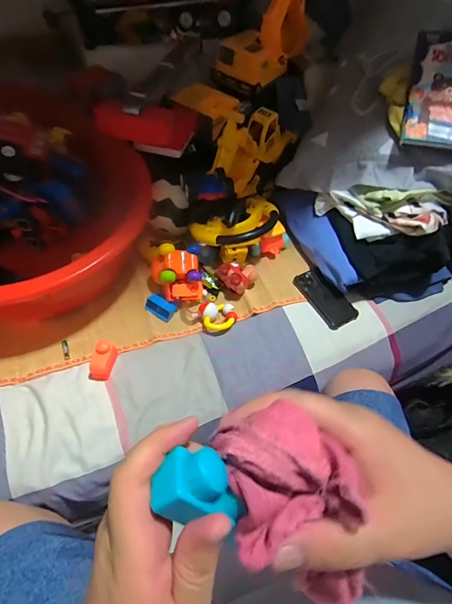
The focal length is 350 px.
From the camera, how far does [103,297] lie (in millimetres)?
779

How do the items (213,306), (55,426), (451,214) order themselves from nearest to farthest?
(55,426) → (213,306) → (451,214)

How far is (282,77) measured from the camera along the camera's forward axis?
1.08m

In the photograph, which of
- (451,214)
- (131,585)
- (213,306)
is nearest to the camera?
(131,585)

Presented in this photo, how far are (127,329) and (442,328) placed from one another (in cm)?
70.6

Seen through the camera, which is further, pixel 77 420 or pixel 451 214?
pixel 451 214

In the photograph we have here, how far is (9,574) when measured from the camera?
1.370 ft

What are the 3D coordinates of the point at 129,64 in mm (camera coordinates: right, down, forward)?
(-306, -749, 1130)

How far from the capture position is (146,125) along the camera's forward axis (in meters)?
0.91

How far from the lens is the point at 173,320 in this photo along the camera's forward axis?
0.73 metres

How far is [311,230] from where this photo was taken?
0.83 m

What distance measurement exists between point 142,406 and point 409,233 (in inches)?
23.69

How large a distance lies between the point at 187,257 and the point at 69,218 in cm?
33.1

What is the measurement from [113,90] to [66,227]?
38.9cm

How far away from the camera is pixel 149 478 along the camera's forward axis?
0.582 feet

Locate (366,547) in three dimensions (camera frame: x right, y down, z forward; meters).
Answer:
(0.071, 0.125, 0.175)

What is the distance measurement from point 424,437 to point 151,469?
99.6cm

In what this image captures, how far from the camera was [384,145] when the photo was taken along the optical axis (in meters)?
0.72

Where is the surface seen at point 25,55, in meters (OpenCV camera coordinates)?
(-0.670, -0.817, 1.184)

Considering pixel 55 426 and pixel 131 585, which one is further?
pixel 55 426

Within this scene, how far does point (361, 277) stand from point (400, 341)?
10.50 inches

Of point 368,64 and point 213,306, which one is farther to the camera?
point 368,64

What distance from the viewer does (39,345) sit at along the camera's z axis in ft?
2.46
